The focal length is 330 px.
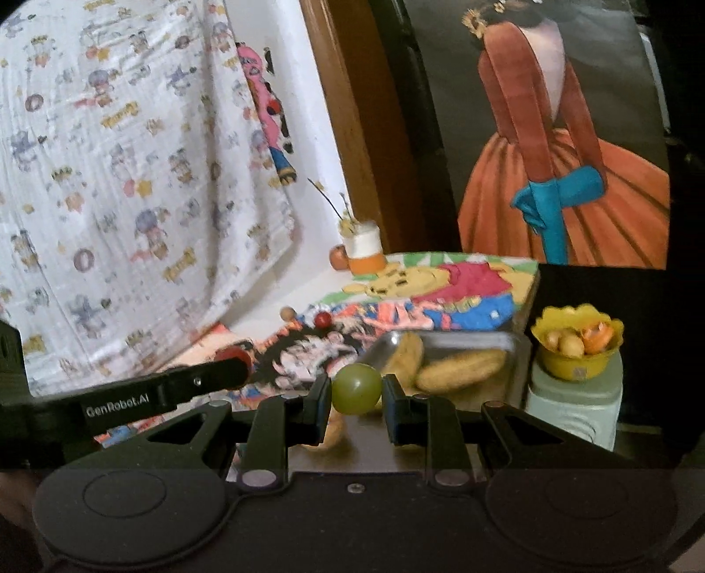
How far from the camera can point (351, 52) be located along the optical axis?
611 millimetres

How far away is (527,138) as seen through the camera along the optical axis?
639 millimetres

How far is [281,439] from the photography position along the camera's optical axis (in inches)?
2.88

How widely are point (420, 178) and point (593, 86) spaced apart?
1.785ft

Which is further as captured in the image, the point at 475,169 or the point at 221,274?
the point at 475,169

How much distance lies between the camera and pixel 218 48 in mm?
483

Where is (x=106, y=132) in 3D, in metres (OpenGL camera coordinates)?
(-0.396, 0.272, -0.356)

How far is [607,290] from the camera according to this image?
673 mm

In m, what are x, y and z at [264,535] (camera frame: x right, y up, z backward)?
(-0.014, -0.035, -0.039)

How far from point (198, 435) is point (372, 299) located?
20.41 inches

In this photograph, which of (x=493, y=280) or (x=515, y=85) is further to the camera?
(x=515, y=85)

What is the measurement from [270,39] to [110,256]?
0.620 metres

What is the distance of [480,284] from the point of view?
0.528 meters

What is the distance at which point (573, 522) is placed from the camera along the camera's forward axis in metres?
0.035

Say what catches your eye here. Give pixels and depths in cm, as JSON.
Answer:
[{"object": "round green fruit", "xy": [356, 388], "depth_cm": 14.4}, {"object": "apple-like fruit", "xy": [338, 257], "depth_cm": 76.0}, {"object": "yellow bowl", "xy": [577, 364], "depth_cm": 53.6}]

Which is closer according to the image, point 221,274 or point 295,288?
point 221,274

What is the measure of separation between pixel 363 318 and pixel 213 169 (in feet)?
1.264

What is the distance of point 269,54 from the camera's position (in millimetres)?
591
